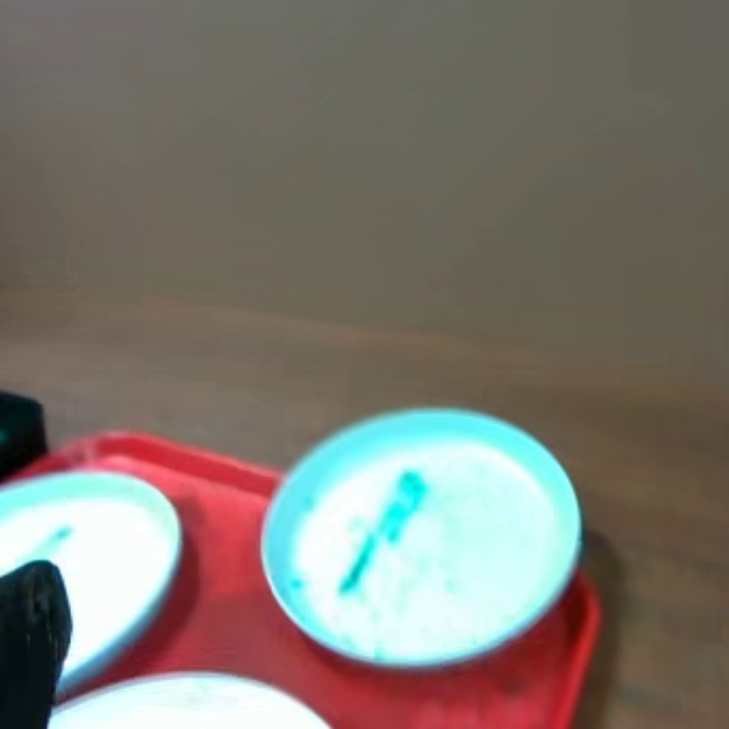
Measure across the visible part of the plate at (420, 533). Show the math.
Actual size ≈ 18.1 cm
Edges: (264, 537), (580, 537)
Size in pixels = 580 - 264 = 316 px
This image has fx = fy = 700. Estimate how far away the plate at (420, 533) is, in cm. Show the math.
Distance = focal length * actual size / size in pixels = 700 * 18.1 / 316 = 40.1 cm
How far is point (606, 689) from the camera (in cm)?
33.4
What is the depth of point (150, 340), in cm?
72.9
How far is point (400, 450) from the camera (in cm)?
47.0
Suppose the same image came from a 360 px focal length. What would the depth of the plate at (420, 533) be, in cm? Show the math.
Distance = focal length * actual size / size in pixels = 360 * 18.1 / 316 = 20.6 cm
